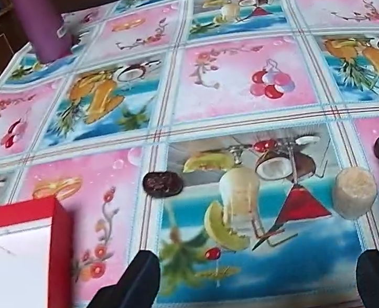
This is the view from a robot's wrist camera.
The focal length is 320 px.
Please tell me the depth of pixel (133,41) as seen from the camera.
roughly 411 mm
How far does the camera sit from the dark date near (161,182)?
roughly 214 mm
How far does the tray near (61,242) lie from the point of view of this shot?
roughly 199 mm
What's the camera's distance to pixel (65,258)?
roughly 197 mm
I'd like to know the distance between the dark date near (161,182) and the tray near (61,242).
roughly 80 mm
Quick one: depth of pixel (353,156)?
roughly 204 mm
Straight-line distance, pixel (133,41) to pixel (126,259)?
roughly 305 mm
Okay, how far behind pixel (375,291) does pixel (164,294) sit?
roughly 91 mm
